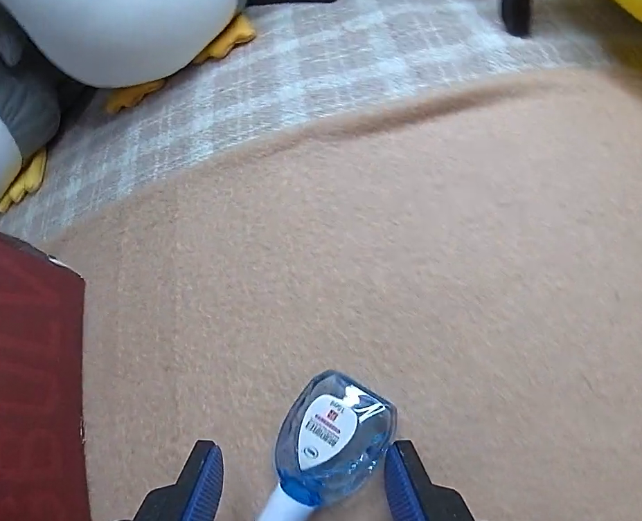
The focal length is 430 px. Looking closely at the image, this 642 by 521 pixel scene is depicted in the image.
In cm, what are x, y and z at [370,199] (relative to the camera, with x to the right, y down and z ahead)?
(1.8, -2.3, 15.8)

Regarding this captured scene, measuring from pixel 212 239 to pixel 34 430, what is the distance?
11.0 cm

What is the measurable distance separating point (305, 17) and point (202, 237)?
0.148 metres

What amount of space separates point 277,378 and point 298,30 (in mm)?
190

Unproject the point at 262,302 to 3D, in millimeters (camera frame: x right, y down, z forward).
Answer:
(-22, 15, 156)

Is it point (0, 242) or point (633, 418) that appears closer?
point (633, 418)

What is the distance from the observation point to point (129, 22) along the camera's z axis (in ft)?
0.602

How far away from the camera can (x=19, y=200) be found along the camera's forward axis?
26.0cm

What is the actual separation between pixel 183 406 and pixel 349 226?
0.300 ft

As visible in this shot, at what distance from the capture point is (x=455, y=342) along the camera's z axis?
0.420 feet

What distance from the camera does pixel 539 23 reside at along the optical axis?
0.561ft

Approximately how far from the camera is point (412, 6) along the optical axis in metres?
0.200

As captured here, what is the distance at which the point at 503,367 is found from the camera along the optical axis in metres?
0.120

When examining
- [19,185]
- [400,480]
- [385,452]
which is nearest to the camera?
[400,480]

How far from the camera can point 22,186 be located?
25.5 centimetres

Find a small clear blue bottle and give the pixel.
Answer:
[335,443]

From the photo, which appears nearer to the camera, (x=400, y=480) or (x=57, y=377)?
(x=400, y=480)

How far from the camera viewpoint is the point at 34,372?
145mm
